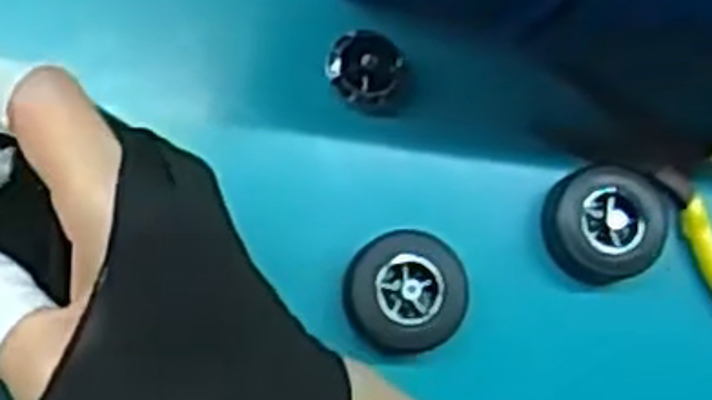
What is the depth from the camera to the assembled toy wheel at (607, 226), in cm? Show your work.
Edges: (541, 225), (670, 225)
True span parallel to the image plane ~ 4.2 cm
Span in the image = 670 - 541 = 129 px
Focal length ~ 1210 px
Distance from the camera = focal length * true span / span in the image = 1210 * 4.2 / 129 = 39.4 cm
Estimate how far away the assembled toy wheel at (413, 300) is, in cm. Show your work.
Edges: (342, 292), (469, 292)
True span parallel to the image plane ~ 4.0 cm
Span in the image = 469 - 342 = 127 px
Distance from the camera = focal length * true span / span in the image = 1210 * 4.0 / 127 = 38.1 cm
